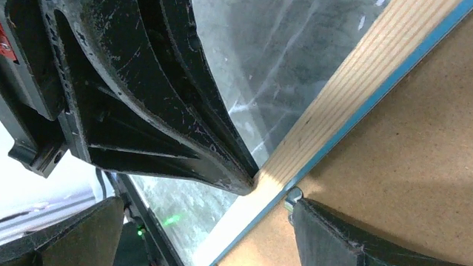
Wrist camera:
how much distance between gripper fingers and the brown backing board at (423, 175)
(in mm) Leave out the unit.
86
